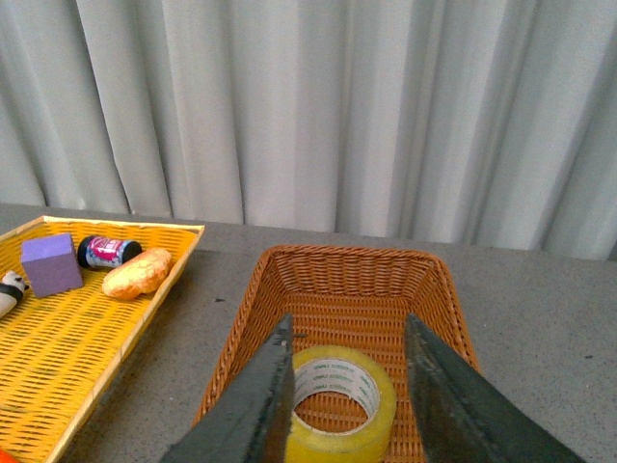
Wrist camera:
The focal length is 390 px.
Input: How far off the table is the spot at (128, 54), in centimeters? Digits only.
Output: 28.9
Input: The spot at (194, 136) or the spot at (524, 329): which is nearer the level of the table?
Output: spot at (524, 329)
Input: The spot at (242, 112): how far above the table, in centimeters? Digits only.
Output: 20.2
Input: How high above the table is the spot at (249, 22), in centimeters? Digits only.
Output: 33.3
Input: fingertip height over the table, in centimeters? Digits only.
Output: 27.8
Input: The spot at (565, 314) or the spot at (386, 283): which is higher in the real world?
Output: spot at (386, 283)
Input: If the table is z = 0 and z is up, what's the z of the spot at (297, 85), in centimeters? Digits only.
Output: 25.2
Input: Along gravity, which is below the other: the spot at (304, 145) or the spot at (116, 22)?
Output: spot at (304, 145)
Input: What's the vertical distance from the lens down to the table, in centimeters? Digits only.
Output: 34.8
